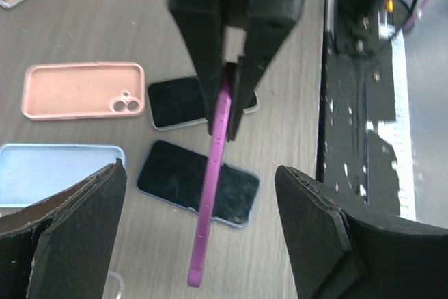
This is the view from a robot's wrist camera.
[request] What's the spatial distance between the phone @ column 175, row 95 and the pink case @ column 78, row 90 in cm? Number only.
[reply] 12.9
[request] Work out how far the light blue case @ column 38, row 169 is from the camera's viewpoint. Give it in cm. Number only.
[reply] 35.8
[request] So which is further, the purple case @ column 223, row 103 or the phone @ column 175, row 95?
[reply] phone
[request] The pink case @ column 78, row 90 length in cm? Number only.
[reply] 15.6
